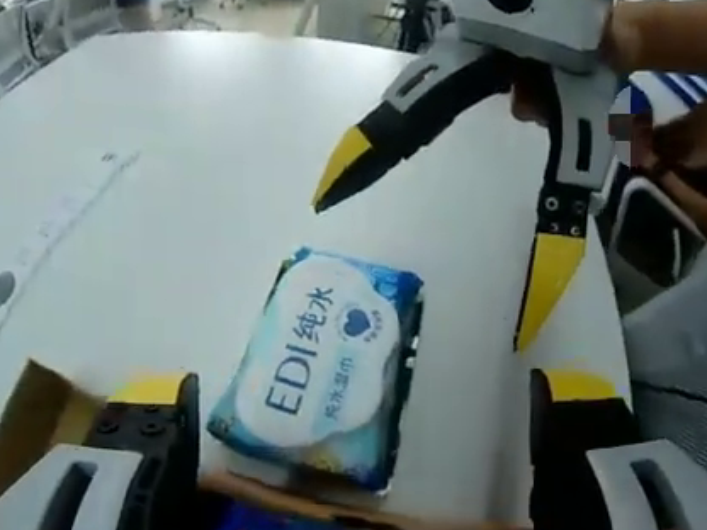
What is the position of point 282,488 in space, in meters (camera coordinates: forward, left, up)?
(0.193, 0.044, -0.143)

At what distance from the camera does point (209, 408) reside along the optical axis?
21.8 centimetres

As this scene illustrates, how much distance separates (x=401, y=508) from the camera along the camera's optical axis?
0.626 ft

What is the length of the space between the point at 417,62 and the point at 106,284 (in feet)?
0.97

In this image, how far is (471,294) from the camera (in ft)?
0.97

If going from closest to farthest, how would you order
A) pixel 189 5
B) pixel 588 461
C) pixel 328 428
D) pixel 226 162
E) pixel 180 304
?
pixel 588 461
pixel 328 428
pixel 180 304
pixel 226 162
pixel 189 5

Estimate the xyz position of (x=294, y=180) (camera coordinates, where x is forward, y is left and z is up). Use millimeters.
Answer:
(360, 60, 86)

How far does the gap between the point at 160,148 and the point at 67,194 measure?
133 mm

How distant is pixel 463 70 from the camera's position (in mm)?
155

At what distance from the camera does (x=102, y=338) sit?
23.2 cm

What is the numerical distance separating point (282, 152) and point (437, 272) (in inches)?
8.62

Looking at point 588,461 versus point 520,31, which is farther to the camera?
point 520,31

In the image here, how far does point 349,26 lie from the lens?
179.3cm

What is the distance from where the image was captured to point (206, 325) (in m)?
0.26

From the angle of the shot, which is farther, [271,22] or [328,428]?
[271,22]

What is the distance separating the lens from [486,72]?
0.16 meters

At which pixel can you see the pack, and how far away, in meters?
(320, 367), 0.180 meters

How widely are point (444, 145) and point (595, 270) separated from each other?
24.1 centimetres
